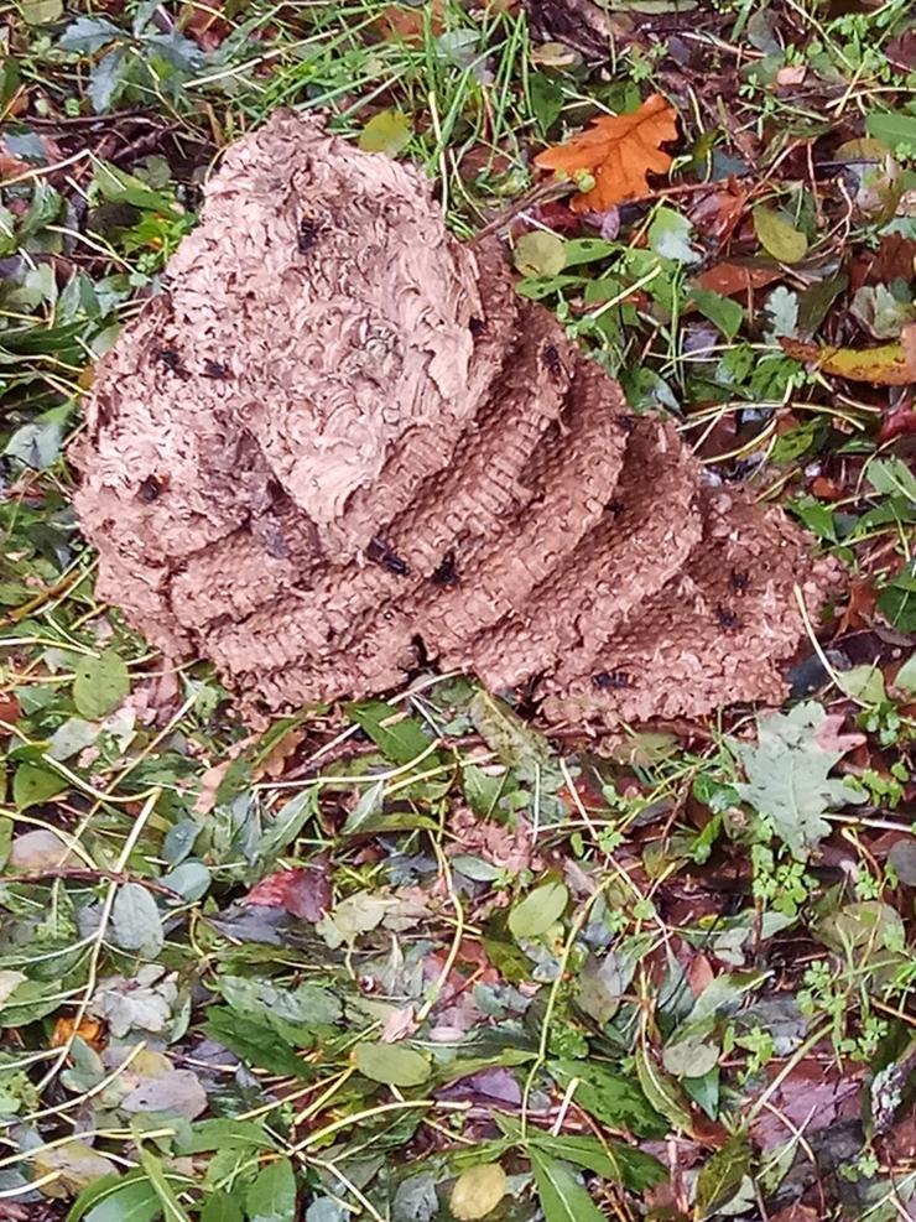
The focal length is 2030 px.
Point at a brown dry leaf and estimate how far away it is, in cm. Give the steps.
Position in the image: (617, 154)
Edge pixels: (541, 169), (676, 119)
Apparent span = √((676 - 541)² + (169 - 119)²) = 144 px
Actual span ≈ 7.5 cm
Depth = focal length · actual span / apparent span = 2030 · 7.5 / 144 = 105.7 cm
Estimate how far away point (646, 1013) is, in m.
0.87
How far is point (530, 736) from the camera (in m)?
0.91
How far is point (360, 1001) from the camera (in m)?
0.89
